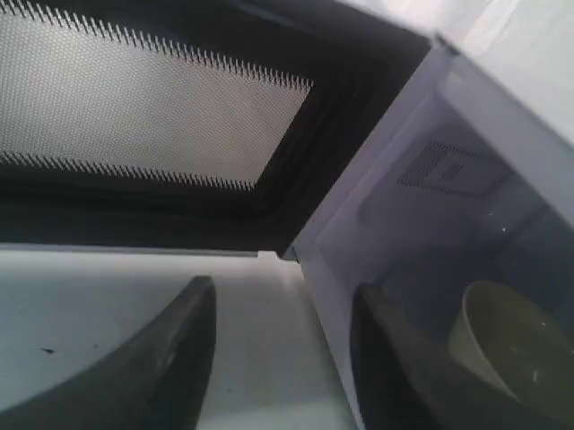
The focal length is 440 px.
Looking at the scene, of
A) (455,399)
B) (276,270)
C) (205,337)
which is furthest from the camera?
(276,270)

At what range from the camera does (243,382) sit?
30.7 cm

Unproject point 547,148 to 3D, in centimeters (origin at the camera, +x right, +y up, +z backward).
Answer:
(11.7, 2.1, -20.0)

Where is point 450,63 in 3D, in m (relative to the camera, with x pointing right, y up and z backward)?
(0.094, 0.076, -0.254)

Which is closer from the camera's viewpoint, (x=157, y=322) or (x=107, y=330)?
(x=157, y=322)

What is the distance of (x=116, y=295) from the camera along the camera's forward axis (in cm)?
32.1

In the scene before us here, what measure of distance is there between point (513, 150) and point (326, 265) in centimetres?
15.4

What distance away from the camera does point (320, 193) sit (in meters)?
0.35

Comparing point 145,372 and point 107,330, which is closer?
point 145,372

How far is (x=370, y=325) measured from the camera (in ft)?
0.33

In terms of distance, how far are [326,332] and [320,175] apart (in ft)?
0.40

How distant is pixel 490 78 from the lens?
232mm

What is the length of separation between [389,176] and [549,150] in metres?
0.11

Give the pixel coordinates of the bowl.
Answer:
[511, 350]

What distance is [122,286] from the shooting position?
0.33m

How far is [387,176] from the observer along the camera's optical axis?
0.30 meters

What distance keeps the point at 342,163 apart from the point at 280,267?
0.13 m

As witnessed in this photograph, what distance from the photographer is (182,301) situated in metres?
0.10
